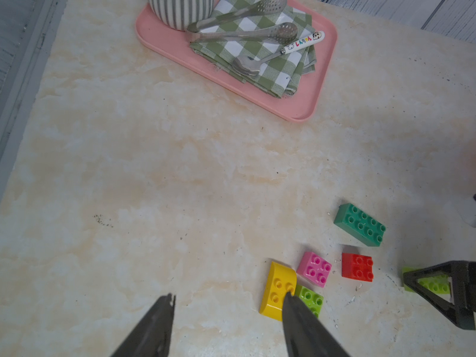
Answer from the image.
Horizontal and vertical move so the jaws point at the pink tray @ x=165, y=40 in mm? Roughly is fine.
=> left by 88 mm and up by 141 mm
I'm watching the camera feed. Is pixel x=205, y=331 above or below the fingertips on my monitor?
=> below
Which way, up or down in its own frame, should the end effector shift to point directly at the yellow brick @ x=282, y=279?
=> down
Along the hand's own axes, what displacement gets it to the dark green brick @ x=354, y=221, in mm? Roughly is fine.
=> right by 180 mm, down by 73 mm and forward by 165 mm
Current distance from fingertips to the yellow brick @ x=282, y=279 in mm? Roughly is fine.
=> around 181 mm
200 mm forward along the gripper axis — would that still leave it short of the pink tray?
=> yes
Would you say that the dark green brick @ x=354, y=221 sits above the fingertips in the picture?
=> yes
